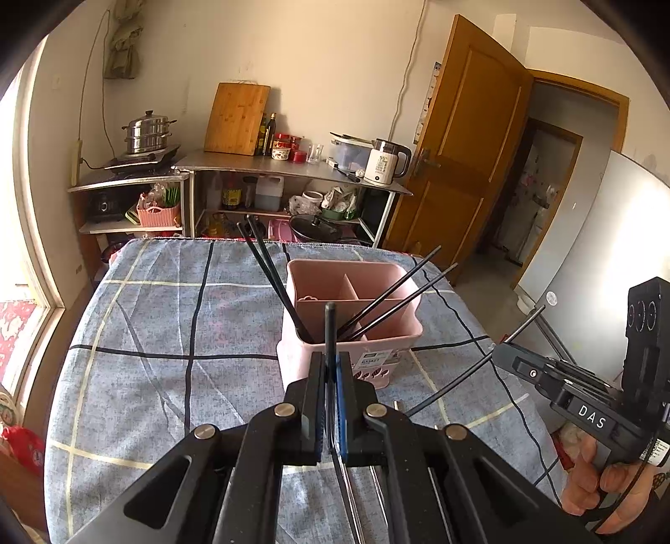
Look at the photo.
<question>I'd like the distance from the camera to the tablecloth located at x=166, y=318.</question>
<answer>33.2 cm</answer>
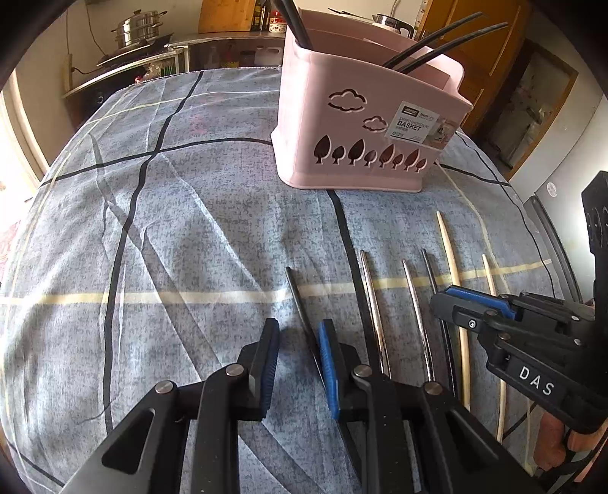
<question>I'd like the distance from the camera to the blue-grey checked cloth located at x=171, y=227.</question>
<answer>14.3 cm</answer>
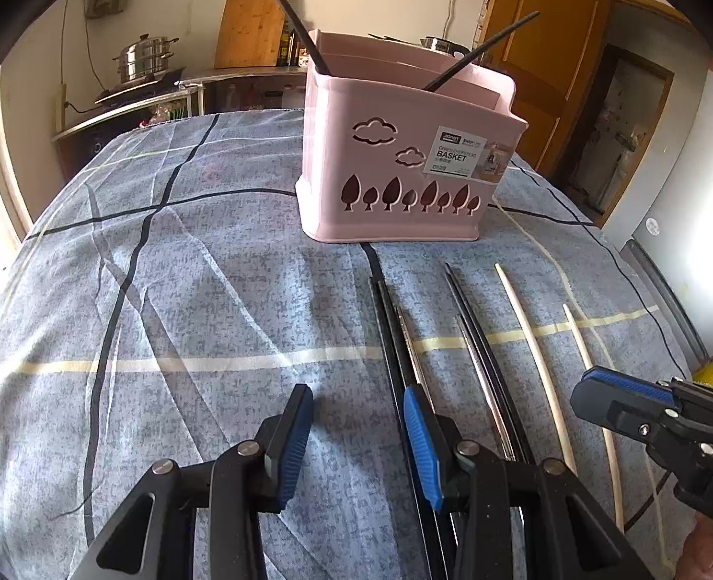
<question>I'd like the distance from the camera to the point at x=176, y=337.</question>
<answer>13.0 cm</answer>
